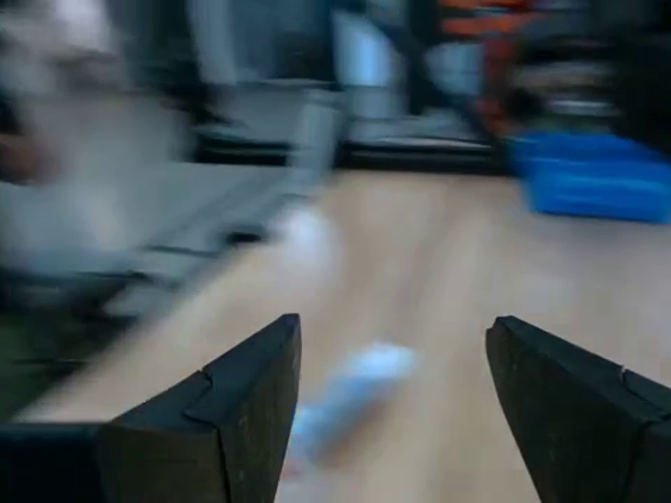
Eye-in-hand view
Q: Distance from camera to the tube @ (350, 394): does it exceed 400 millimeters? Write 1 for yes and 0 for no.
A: 0
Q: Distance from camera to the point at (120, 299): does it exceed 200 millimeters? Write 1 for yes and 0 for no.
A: 1
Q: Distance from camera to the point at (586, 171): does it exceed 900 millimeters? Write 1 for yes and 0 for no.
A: 0
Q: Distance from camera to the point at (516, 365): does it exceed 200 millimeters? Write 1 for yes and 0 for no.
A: 0
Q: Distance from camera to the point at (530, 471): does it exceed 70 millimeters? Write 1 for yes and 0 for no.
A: 1
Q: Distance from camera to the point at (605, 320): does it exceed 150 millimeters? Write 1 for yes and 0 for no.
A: 1
